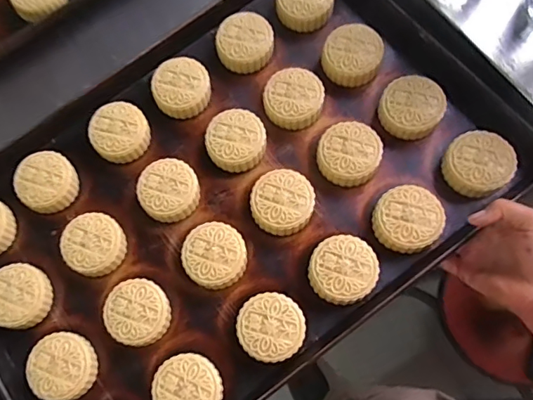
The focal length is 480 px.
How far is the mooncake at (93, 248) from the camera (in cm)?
52.5
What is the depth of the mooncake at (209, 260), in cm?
50.7
